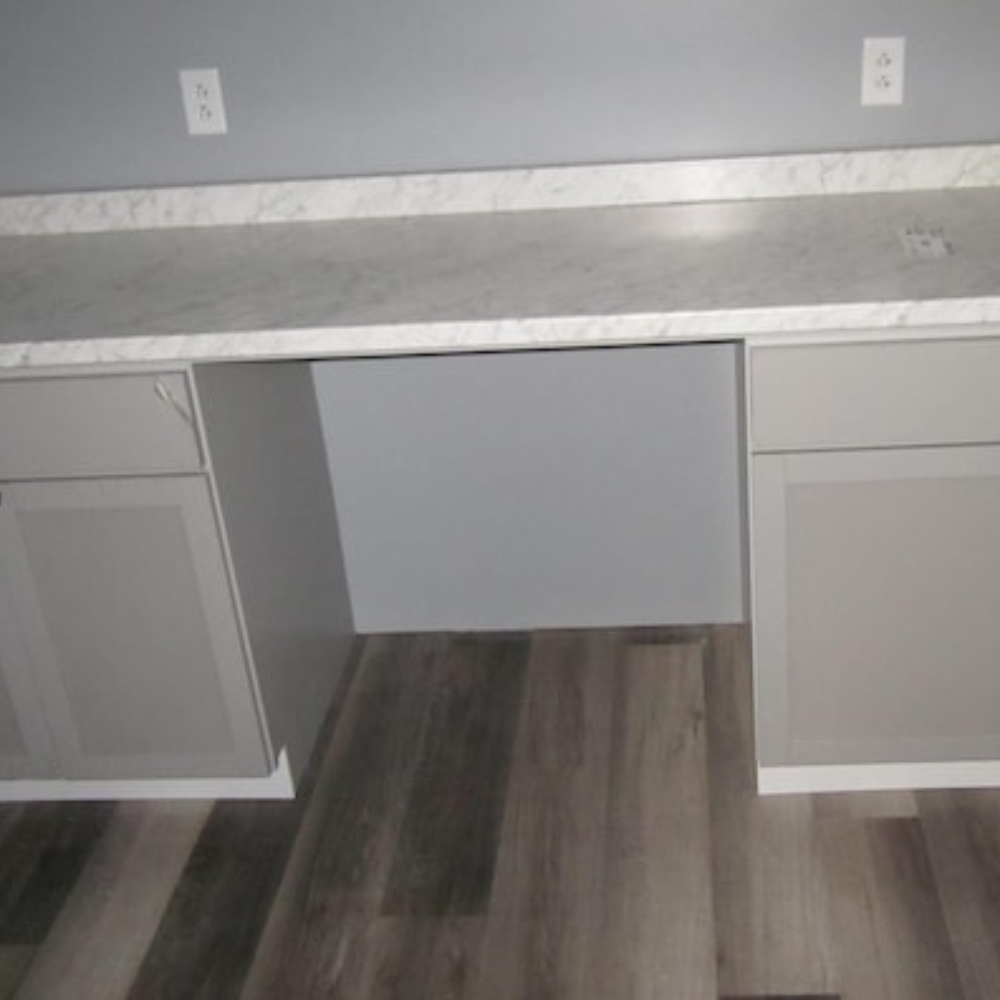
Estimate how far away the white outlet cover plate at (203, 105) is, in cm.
242.9
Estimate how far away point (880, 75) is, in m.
2.35
